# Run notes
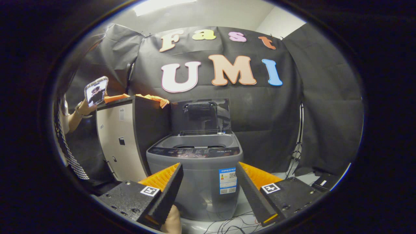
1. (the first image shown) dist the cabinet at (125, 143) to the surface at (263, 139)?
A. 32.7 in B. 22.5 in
A.
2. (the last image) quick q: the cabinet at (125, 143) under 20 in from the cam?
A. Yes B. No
A.
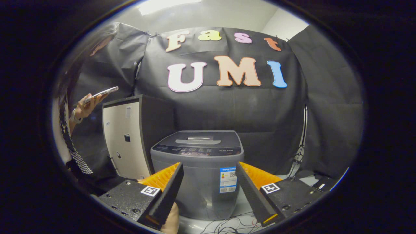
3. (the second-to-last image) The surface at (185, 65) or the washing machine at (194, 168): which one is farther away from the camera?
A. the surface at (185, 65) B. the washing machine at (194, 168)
A.
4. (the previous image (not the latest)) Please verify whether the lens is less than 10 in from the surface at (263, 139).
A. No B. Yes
A.
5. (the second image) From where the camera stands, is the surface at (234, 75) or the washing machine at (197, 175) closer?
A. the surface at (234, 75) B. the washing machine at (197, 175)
B.
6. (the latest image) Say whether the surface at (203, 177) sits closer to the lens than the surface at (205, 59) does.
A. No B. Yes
B.
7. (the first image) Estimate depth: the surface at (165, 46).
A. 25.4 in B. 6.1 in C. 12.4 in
A.
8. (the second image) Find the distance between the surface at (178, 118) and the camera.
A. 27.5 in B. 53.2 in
A.
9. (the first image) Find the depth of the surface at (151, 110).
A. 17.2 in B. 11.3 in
A.
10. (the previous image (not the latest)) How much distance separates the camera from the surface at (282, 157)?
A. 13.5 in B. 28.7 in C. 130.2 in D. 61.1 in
B.
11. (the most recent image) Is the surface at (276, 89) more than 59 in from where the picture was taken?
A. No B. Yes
A.
